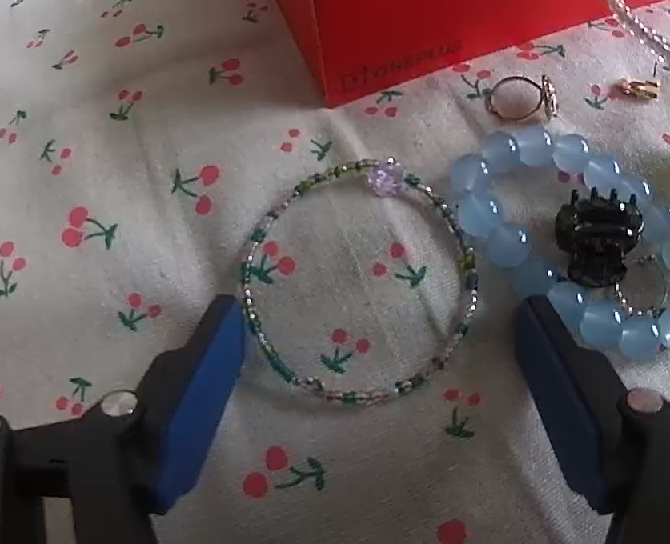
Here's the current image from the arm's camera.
Would pixel (286, 410) be more than 5 cm from the camera in this shot? (Y/N)
Answer: Y.
what is distance of pixel (503, 87) to the camera
Answer: 13.8 cm.
Depth reading at pixel (31, 269)?
Answer: 12.3 cm.
Range to pixel (329, 77)?
Answer: 13.0 cm.
